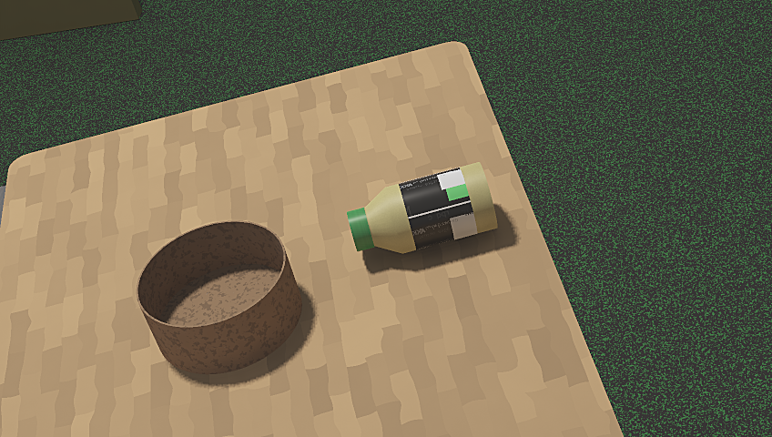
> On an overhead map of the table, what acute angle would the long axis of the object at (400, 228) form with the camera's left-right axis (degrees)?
9
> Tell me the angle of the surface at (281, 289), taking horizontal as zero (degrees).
90
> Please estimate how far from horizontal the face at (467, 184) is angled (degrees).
24
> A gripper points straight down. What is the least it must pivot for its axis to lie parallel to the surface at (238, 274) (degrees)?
90
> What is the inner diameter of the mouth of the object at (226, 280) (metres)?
0.10
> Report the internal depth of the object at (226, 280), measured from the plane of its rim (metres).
0.04
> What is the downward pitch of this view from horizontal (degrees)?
39
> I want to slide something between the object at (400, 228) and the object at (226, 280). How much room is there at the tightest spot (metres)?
0.05
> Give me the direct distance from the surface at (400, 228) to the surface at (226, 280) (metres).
0.14
